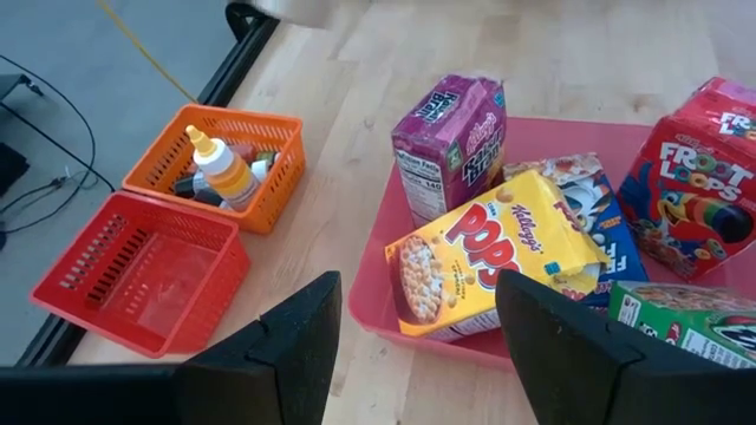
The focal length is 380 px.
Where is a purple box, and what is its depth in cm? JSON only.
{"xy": [449, 130], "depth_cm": 22.8}
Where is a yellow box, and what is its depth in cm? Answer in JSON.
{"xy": [490, 255], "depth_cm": 23.4}
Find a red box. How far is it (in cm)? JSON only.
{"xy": [697, 165], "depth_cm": 21.0}
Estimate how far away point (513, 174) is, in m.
0.295
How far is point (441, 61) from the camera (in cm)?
45.1
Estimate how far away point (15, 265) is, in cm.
155.8
